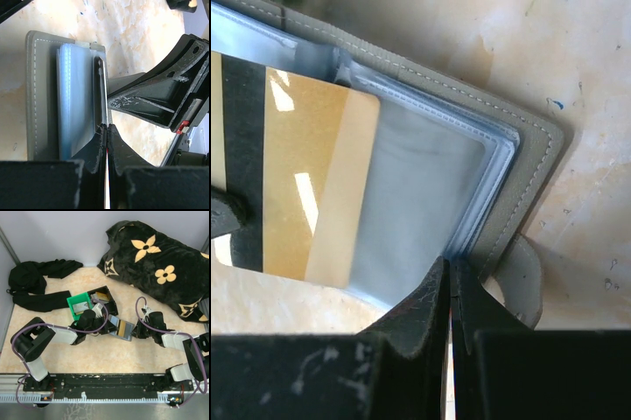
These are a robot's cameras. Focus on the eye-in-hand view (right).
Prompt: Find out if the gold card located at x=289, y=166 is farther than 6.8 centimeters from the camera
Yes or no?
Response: Yes.

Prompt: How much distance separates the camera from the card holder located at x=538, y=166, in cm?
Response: Roughly 12.3 centimeters.

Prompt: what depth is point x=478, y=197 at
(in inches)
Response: Roughly 5.2 inches.

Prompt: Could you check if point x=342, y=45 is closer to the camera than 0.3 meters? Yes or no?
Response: Yes.

